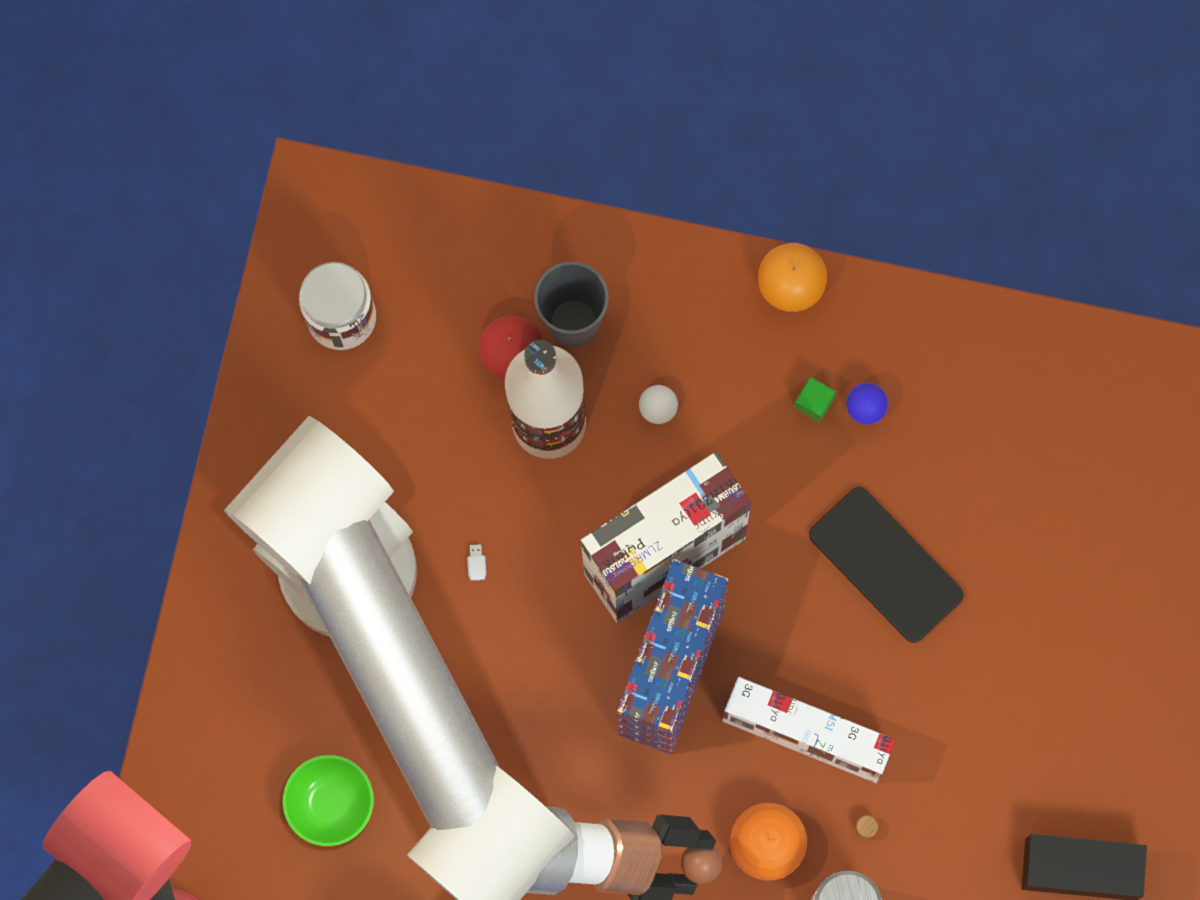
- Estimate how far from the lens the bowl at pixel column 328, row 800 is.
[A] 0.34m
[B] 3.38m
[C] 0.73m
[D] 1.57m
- B
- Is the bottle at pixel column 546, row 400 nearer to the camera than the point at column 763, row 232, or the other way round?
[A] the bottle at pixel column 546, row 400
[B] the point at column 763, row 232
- A
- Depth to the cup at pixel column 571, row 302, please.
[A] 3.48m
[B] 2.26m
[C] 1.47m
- A
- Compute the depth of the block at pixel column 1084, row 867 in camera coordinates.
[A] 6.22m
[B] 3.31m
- B
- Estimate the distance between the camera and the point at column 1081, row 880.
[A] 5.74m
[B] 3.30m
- B
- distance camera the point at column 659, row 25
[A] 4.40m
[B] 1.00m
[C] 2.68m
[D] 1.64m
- A
